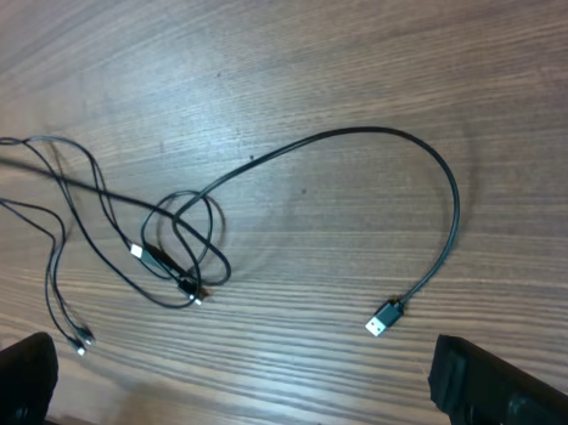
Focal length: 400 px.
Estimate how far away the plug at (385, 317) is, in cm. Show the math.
Actual size ~ 3.4 cm
Opposite edges: (370, 332), (401, 302)
Apparent size = sqrt((401 - 370)**2 + (332 - 302)**2) = 43 px
Distance = focal length * actual size / apparent size = 400 * 3.4 / 43 = 31.6 cm
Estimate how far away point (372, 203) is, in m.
0.294
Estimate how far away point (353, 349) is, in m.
0.320
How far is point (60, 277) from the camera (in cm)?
50.2
